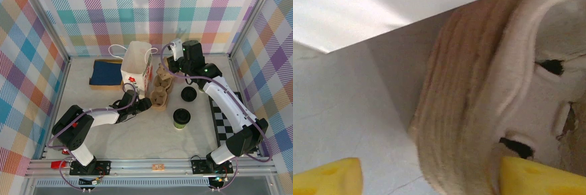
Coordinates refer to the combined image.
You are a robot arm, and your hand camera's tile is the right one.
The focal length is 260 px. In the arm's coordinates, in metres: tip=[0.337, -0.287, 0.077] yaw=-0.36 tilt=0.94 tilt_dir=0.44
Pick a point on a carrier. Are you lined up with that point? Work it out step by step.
Carrier: pixel (484, 132)
Spot straight below the gripper: (351, 155)
Error right in the image ~ 0.008 m
Error up in the image ~ 0.014 m
Image right, in the arm's axes = (cos(yaw), sin(yaw)) = (cos(-0.36), sin(-0.36)) = (0.936, -0.352)
Image up, in the arm's axes = (-sin(yaw), cos(yaw)) = (0.352, 0.936)
Move = error right * image right + error up * image up = 0.008 * (0.936, -0.352) + 0.014 * (0.352, 0.936) = (0.012, 0.010) m
Target = tip + move = (0.337, -0.287) + (0.012, 0.010) = (0.349, -0.277) m
Distance to move = sqrt(0.012**2 + 0.010**2) = 0.016 m
Lined up (within 0.02 m)? 0.016 < 0.02, so yes
